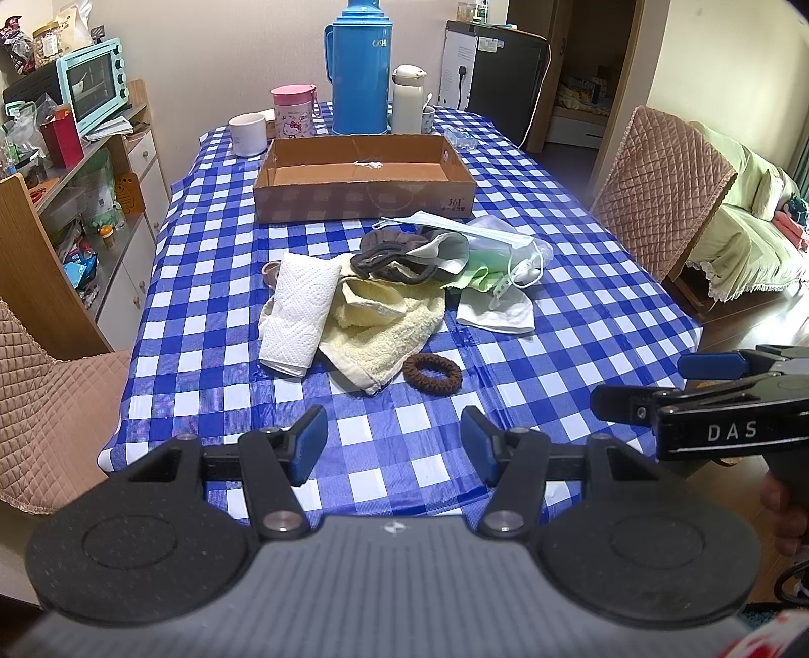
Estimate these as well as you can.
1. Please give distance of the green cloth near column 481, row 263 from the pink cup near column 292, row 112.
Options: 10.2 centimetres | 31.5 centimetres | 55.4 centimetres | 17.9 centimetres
55.4 centimetres
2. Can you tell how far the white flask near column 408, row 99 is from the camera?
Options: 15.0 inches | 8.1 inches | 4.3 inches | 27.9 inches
27.9 inches
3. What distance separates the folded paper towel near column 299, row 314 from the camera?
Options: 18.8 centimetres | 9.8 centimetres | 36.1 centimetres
36.1 centimetres
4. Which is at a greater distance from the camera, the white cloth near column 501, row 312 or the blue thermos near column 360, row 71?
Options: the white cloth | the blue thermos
the blue thermos
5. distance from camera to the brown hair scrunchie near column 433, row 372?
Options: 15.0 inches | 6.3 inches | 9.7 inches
15.0 inches
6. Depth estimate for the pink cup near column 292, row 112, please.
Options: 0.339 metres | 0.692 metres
0.692 metres
